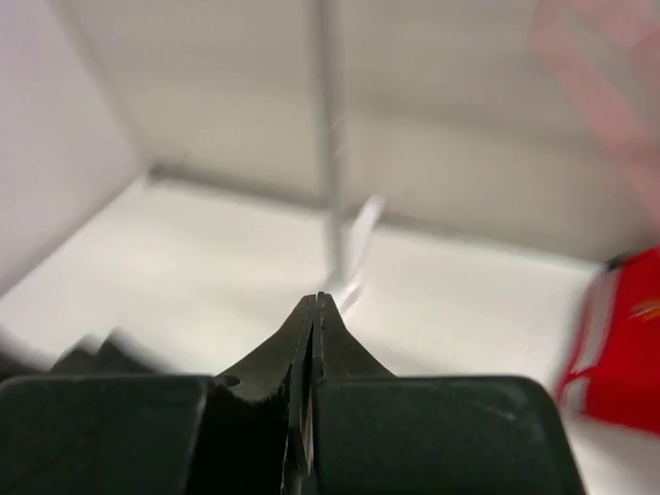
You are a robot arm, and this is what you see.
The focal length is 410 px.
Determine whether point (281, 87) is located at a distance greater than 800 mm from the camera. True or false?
False.

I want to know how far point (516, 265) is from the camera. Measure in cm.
62.3 cm.

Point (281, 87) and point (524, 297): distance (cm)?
47.7 cm.

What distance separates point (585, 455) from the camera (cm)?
43.3 cm.

